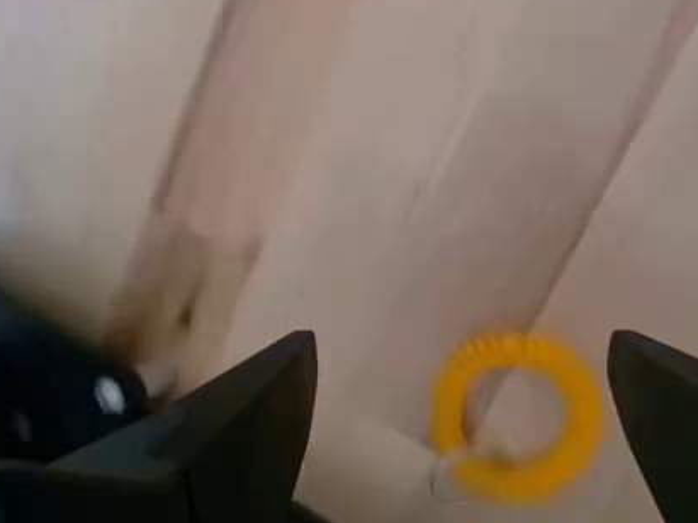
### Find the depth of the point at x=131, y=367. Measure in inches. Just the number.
7.8

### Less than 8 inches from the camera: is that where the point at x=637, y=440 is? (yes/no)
Yes.

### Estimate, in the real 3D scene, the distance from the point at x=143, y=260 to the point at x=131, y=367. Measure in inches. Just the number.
1.5

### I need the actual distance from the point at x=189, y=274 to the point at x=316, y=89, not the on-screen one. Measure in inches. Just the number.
3.1

